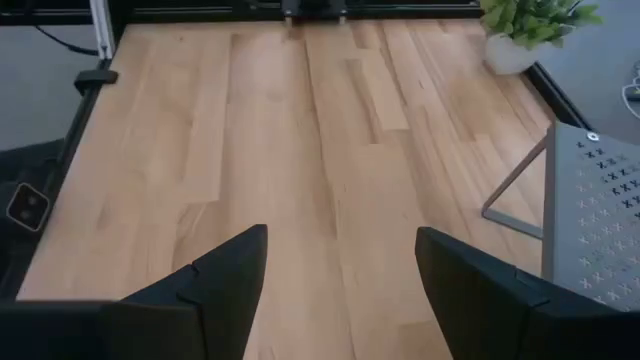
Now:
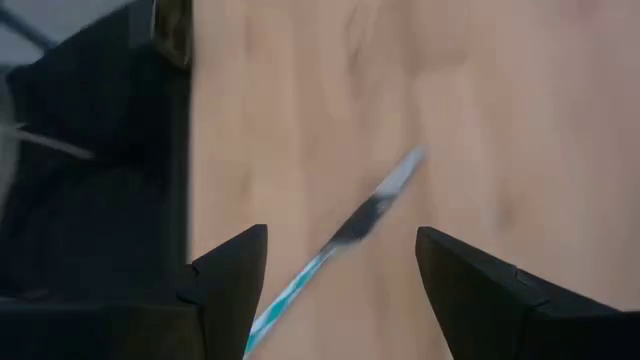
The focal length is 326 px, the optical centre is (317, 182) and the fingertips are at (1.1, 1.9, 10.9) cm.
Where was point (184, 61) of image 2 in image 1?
[36, 228]
